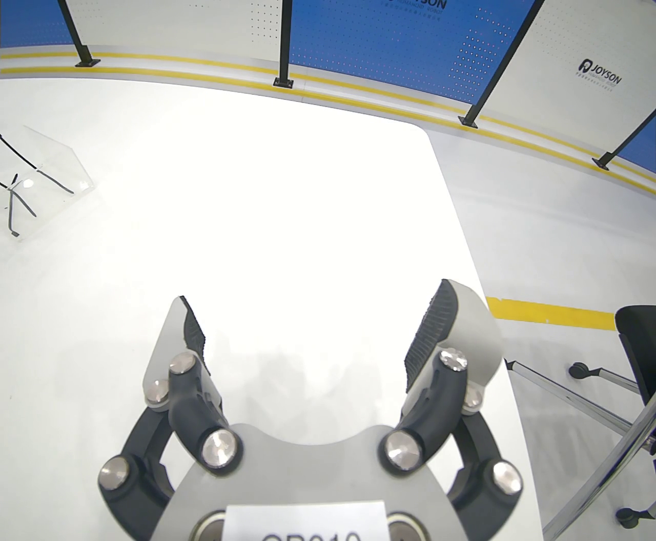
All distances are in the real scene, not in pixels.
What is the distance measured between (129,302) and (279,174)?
0.654ft

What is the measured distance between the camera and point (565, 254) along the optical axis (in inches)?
56.42

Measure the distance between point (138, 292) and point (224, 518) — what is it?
0.645 ft

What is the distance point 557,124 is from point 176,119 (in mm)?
2964

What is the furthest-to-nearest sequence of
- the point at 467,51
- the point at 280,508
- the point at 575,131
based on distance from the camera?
the point at 575,131 > the point at 467,51 > the point at 280,508

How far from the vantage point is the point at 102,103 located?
12.85 inches

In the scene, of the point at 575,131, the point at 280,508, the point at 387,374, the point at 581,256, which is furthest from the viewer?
the point at 575,131

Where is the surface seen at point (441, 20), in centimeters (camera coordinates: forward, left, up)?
(145.6, -78.2, 165.6)

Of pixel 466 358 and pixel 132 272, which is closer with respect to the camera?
pixel 466 358

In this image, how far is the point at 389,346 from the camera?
0.201 meters

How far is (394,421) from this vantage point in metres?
0.173

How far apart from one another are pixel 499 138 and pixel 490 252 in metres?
1.297

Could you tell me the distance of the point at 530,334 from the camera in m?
1.144

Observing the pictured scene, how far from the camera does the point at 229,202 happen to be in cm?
25.9

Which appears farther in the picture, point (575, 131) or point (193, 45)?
point (575, 131)

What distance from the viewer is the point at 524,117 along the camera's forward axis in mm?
1948

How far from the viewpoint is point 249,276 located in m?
0.216

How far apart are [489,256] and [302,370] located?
147.5 cm

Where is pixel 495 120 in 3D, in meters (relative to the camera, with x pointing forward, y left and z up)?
(2.006, -1.495, 1.313)

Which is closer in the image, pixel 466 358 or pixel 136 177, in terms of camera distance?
pixel 466 358

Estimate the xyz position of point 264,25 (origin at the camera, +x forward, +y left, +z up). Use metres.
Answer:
(1.575, 0.405, 1.710)

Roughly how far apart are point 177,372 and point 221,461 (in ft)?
0.110

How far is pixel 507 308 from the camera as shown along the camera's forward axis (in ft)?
3.928
